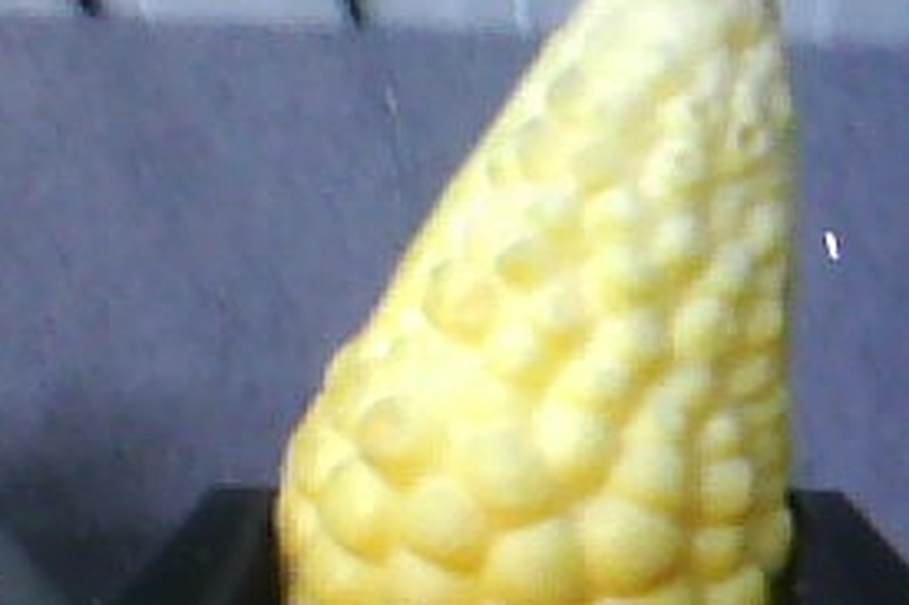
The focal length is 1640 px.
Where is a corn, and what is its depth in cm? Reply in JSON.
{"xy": [527, 520], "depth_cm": 10.0}
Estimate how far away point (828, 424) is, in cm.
55.5
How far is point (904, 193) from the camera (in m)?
0.63
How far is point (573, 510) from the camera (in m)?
0.10
